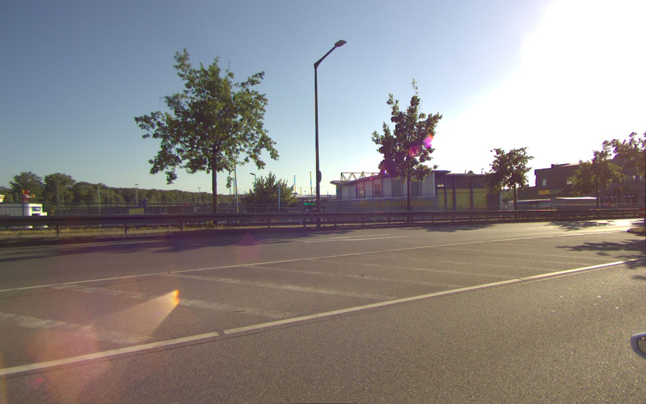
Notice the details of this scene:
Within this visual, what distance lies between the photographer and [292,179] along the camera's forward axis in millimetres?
43545

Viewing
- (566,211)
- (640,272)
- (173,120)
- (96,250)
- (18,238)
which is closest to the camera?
(640,272)

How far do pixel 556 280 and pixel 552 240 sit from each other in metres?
7.92

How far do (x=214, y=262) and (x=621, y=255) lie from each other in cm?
1127

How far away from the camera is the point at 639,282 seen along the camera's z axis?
658 cm

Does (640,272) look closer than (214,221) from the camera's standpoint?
Yes

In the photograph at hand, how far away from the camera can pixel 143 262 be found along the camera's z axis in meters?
7.43

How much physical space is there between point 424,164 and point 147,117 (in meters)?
16.0

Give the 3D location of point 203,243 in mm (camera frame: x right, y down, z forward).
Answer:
(-3901, 1208, 10554)

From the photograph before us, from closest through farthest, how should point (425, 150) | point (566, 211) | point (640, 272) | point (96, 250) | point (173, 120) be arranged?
1. point (640, 272)
2. point (96, 250)
3. point (173, 120)
4. point (425, 150)
5. point (566, 211)

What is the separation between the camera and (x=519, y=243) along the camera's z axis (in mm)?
11947

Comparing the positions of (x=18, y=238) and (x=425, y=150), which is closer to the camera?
(x=18, y=238)

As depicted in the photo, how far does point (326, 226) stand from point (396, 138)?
8.45 m

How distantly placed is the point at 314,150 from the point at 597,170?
3132 centimetres

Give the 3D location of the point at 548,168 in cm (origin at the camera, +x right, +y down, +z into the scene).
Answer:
(3509, -550, 5217)

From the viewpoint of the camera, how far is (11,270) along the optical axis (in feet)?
21.4

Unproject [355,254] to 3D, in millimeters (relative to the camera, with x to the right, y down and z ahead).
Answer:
(823, 1300, 9079)

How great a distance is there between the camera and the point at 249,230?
577 inches

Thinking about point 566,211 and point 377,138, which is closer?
point 377,138

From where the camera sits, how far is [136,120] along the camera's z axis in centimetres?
1406

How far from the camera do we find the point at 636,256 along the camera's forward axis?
9487mm

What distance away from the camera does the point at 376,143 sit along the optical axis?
20368 mm

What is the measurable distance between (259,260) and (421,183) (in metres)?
35.3
